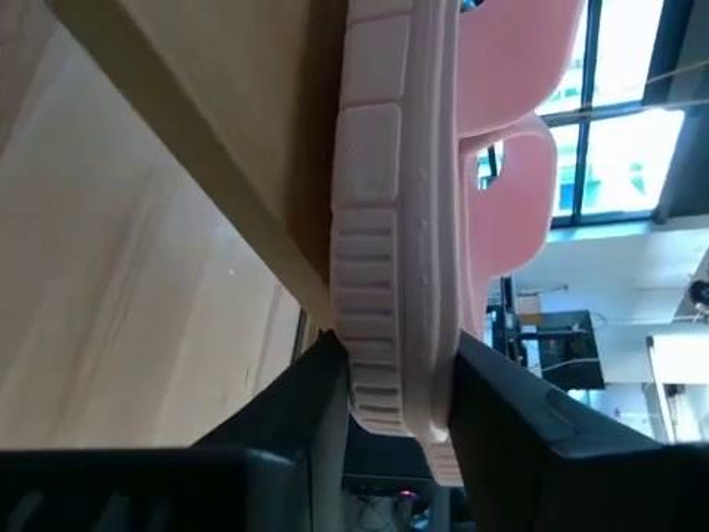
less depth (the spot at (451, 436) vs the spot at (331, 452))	the spot at (331, 452)
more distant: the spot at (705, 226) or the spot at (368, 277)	the spot at (705, 226)
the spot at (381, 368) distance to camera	9 centimetres
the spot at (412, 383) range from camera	9 centimetres
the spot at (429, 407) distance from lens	9 centimetres
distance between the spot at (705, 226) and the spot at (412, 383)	521 centimetres
